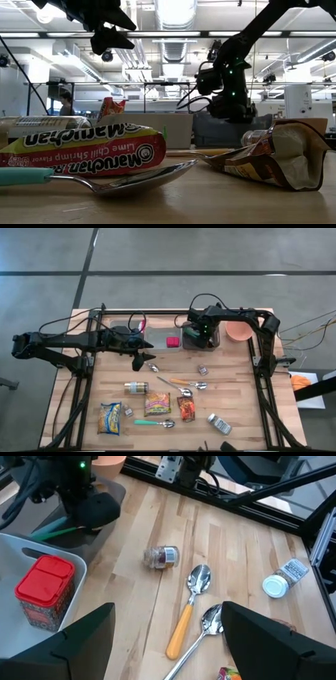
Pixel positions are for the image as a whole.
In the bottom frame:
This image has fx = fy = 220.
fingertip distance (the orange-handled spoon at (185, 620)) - 26 centimeters
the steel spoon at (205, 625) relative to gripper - Right: 8 centimeters, down: 15 centimeters, forward: 22 centimeters
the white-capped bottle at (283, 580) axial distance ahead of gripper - 30 centimeters
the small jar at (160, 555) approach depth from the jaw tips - 29 centimeters
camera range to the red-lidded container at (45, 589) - 25 centimeters
